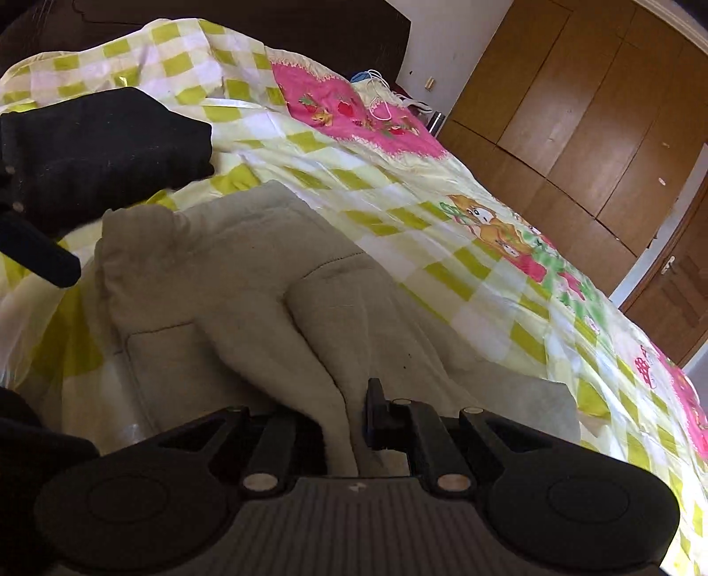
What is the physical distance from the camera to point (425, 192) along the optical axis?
2.096 feet

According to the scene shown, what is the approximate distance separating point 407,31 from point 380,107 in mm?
571

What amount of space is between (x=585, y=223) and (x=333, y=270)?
2.274 metres

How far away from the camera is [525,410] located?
196mm

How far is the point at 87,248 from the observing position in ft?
0.575

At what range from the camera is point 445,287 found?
0.316 metres

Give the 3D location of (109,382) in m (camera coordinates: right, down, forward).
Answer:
(-0.119, 0.037, 0.123)

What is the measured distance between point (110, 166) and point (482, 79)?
2.519 meters

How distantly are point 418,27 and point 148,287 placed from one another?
1890mm

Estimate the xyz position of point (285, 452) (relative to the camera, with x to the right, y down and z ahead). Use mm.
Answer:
(-16, 33, 68)

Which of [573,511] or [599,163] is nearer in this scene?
[573,511]

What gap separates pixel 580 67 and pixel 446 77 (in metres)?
1.002

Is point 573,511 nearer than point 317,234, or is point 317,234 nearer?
point 573,511

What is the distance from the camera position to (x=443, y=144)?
2.215 m

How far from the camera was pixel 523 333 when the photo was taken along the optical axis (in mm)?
329

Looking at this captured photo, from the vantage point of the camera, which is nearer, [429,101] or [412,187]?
[412,187]

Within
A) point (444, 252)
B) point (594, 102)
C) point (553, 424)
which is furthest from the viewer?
point (594, 102)

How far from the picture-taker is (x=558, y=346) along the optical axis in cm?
34.7

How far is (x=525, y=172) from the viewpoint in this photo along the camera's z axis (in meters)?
1.918

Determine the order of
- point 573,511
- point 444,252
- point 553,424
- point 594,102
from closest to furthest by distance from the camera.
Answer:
point 573,511
point 553,424
point 444,252
point 594,102

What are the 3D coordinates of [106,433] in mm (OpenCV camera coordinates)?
(-110, 56, 106)

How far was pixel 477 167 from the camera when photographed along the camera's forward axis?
211.5 centimetres

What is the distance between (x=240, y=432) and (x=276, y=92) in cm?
75.5
